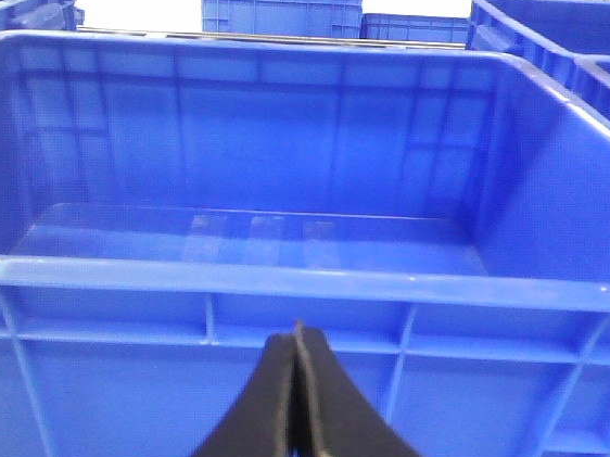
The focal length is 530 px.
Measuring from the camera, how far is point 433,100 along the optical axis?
1.447 feet

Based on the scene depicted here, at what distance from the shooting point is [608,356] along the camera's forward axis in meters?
0.189

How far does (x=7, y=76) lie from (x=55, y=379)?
308 millimetres

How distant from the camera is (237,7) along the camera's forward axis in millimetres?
1204

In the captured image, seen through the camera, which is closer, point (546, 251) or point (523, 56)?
point (546, 251)

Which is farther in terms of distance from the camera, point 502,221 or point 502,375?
point 502,221

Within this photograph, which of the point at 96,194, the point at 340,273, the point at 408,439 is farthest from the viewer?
the point at 96,194

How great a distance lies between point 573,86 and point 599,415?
0.297 m

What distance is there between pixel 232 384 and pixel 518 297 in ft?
0.349

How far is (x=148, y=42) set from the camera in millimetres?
418

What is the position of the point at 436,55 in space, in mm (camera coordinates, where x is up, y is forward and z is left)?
(136, 423, -104)

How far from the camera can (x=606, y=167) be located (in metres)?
0.293

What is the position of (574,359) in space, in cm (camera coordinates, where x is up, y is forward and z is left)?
(-4.6, 18.8, -9.3)

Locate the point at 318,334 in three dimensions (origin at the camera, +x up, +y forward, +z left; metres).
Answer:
(-0.022, 0.110, -0.003)

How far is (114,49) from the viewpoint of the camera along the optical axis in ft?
1.376

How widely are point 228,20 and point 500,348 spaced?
1.173m

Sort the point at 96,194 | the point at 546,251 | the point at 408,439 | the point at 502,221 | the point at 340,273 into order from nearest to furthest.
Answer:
1. the point at 340,273
2. the point at 408,439
3. the point at 546,251
4. the point at 502,221
5. the point at 96,194

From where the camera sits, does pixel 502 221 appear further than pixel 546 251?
Yes

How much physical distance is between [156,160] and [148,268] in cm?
31.3

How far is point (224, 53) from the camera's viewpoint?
1.381 feet

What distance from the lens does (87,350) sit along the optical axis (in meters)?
0.192

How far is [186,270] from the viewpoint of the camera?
6.84 inches

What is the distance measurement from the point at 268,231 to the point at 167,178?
0.104 meters
